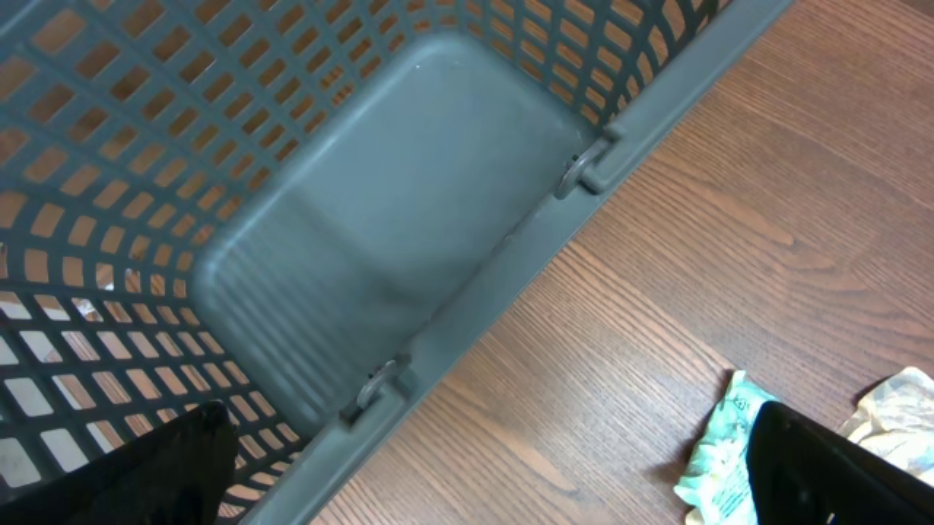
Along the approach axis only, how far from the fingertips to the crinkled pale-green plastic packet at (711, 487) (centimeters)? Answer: 16.6 centimeters along the approach axis.
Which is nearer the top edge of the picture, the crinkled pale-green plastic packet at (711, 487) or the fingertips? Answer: The fingertips are closer to the top edge than the crinkled pale-green plastic packet at (711, 487).
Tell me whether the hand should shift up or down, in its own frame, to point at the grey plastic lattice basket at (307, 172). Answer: Move the gripper down.
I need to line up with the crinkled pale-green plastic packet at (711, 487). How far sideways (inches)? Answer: It comes to 7.0 inches to the right.
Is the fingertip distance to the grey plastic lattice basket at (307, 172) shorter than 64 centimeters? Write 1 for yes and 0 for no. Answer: 1
